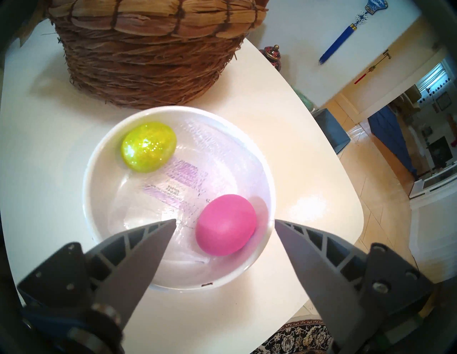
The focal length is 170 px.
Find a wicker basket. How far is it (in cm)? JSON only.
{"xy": [135, 53], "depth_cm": 11.5}
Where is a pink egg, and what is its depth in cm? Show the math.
Position in the image: (227, 221)
Edges: (205, 252), (244, 198)
Size in pixels = sqrt((244 - 205)**2 + (252 - 198)**2) = 67 px
Real size ~ 4.7 cm
Distance from the camera = focal length * real size / size in pixels = 170 * 4.7 / 67 = 11.9 cm
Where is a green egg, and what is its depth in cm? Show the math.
Position in the image: (148, 146)
Edges: (125, 163), (172, 130)
Size in pixels = sqrt((172 - 125)**2 + (163 - 130)**2) = 57 px
Real size ~ 4.2 cm
Distance from the camera = focal length * real size / size in pixels = 170 * 4.2 / 57 = 12.5 cm
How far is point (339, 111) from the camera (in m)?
2.139
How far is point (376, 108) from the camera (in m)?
1.861
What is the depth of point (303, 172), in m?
0.245
